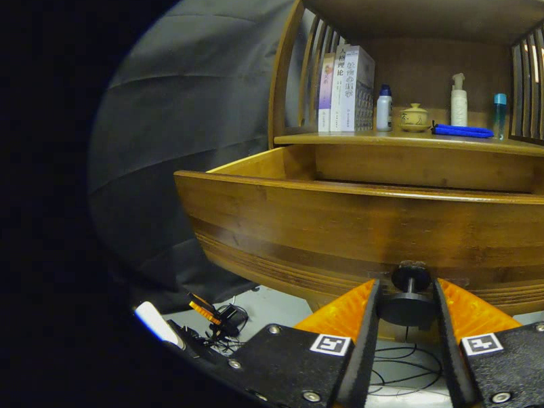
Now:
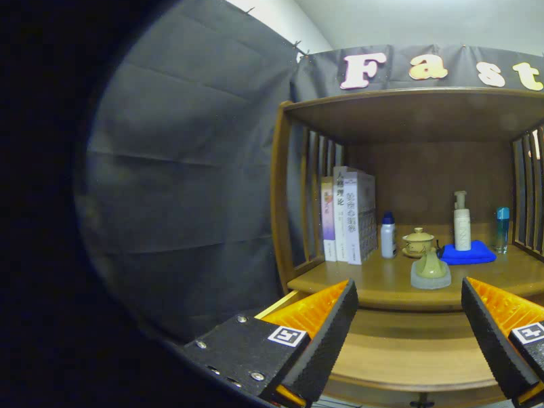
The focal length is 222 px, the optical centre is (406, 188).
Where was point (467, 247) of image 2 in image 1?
[463, 125]
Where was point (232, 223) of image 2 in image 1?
[228, 129]
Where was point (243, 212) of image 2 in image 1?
[240, 117]
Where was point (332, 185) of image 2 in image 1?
[334, 59]
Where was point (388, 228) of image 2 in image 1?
[385, 99]
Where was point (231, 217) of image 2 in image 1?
[227, 122]
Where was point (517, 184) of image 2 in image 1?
[514, 81]
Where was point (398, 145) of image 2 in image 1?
[400, 40]
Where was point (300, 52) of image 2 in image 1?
out of view
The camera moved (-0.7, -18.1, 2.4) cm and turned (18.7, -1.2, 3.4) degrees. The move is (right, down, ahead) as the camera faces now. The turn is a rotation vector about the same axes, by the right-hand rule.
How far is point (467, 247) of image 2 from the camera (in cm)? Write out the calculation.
Same point in image 1: (463, 125)
Lens distortion: too large to triangulate
Depth by eye ≈ 55.2 cm
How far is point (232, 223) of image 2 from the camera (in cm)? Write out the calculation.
Same point in image 1: (228, 129)
Lens distortion: too large to triangulate
Depth by eye ≈ 71.9 cm
